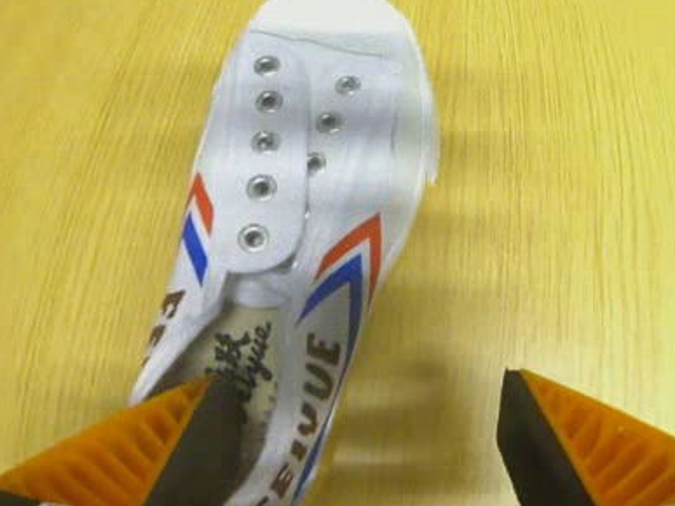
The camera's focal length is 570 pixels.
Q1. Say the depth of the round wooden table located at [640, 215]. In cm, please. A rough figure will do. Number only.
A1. 23

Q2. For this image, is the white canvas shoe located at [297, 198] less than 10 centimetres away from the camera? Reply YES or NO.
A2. NO.

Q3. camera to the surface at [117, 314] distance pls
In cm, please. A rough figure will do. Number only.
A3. 23

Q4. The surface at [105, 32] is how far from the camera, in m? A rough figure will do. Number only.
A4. 0.27

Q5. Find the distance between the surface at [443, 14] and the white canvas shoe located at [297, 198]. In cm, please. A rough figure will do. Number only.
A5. 16

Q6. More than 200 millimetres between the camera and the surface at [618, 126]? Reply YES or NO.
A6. YES.

